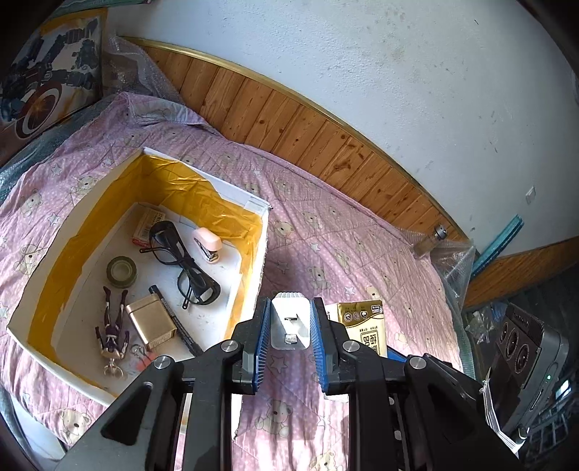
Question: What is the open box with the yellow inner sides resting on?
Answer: The open box is resting on a pink patterned cloth spread over the bed.

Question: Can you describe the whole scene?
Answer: A black gripper with blue-edged fingers reaches over a bed covered in a pink patterned cloth, with a small white object between its fingertips. To the left is an open box holding several small items, including a roll of tape and a metal tool, and a yellow and black item lies behind the gripper. A wooden panel and a pale wall are in the background.

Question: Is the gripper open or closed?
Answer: The gripper is partly open, with a gap between its two fingers.

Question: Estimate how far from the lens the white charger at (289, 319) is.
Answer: Depth: 0.108 metres.

